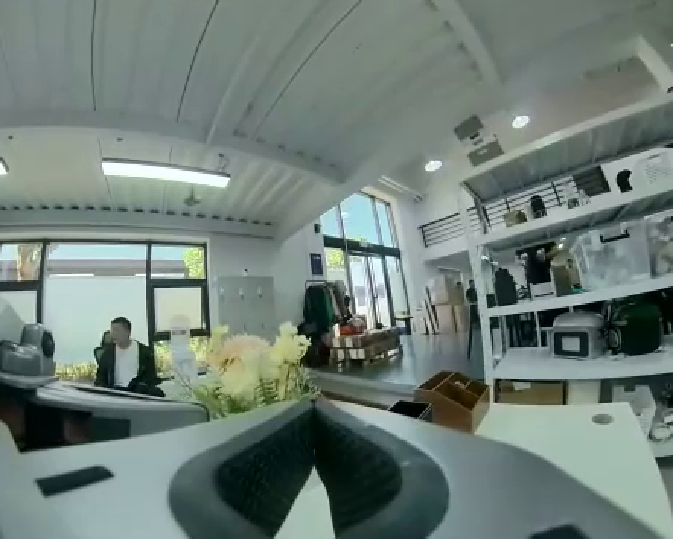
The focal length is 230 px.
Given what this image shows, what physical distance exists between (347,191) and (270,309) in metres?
2.00

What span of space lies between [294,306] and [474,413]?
146.00 inches

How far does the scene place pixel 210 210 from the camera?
10.264ft

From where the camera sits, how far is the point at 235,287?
3008 mm

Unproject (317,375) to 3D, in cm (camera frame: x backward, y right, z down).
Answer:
(-308.3, -25.8, 152.3)

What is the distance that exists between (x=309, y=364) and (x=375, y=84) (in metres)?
3.66

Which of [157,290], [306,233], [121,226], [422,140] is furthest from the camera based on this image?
[306,233]

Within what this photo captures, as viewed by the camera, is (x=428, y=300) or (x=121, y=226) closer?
(x=121, y=226)

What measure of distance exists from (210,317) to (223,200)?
1.80 m

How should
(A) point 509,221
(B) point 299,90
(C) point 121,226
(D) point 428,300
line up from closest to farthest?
(A) point 509,221 < (B) point 299,90 < (C) point 121,226 < (D) point 428,300

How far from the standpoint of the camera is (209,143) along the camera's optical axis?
168.3 cm

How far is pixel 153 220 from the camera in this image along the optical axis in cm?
269.3

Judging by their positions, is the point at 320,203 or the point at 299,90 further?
the point at 320,203

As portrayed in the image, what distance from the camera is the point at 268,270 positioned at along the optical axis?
384.4 centimetres

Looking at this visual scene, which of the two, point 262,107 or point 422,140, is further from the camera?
point 422,140

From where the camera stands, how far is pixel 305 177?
2823 millimetres

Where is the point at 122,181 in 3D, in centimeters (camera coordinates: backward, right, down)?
(-195.4, -243.6, -108.7)

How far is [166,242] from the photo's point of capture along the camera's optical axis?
3.08 m

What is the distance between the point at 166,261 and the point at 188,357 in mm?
1584

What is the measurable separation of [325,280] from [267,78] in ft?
11.67

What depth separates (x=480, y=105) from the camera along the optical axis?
1.60 metres

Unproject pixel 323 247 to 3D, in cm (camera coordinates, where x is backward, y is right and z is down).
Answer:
(-478.9, -26.7, -46.5)

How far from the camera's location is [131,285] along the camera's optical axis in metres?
2.63
